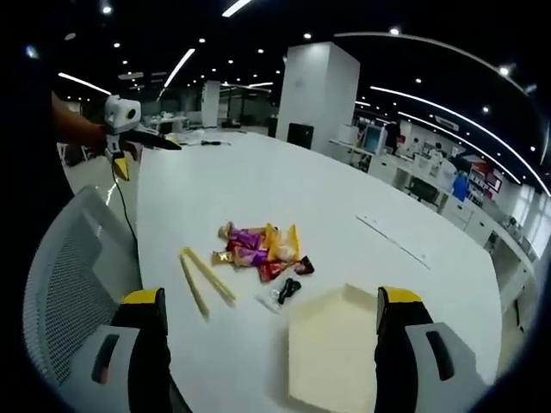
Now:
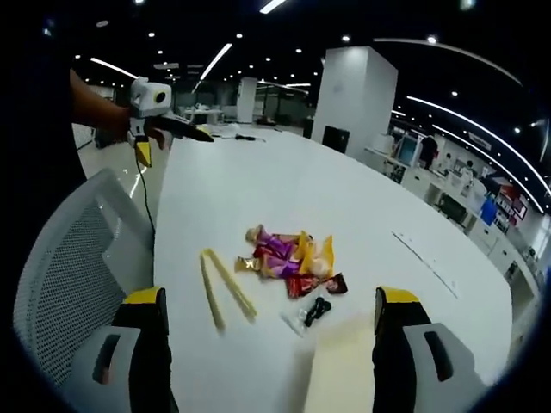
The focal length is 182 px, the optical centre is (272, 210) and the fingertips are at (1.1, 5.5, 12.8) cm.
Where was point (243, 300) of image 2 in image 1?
[222, 289]
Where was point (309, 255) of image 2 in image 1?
[275, 243]
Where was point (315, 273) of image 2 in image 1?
[282, 258]
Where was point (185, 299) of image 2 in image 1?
[171, 294]
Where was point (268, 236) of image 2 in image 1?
[237, 231]
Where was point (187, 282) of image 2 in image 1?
[170, 279]
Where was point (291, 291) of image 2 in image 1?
[263, 276]
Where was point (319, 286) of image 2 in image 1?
[287, 269]
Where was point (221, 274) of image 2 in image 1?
[200, 268]
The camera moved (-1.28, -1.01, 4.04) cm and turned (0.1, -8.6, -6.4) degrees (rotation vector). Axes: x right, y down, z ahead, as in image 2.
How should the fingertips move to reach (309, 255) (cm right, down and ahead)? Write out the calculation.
In image 1: (275, 243)
Lens distortion: too large to triangulate
Estimated depth ≈ 28.9 cm
Right of the camera ≈ 6.1 cm
Down from the camera ≈ 7.5 cm
Offset = (right, down, depth) - fingertips = (6.1, 7.5, 28.9) - (1.1, 5.5, 12.8) = (5.0, 2.0, 16.1) cm
If I closed now, would that point be between the fingertips? no
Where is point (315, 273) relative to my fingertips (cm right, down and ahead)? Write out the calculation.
In image 1: (282, 258)
Lens distortion: too large to triangulate
Estimated depth ≈ 27.3 cm
Right of the camera ≈ 6.9 cm
Down from the camera ≈ 10.1 cm
Offset = (right, down, depth) - fingertips = (6.9, 10.1, 27.3) - (1.1, 5.5, 12.8) = (5.8, 4.6, 14.5) cm
If I closed now, would that point be between the fingertips? no
